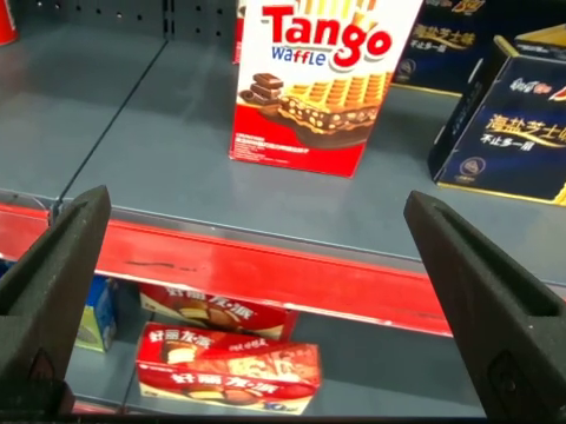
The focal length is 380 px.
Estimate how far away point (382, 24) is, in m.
0.228
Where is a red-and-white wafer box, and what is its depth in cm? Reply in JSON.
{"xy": [311, 81], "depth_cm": 25.5}
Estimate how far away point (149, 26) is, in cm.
45.3
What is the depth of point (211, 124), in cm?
34.3
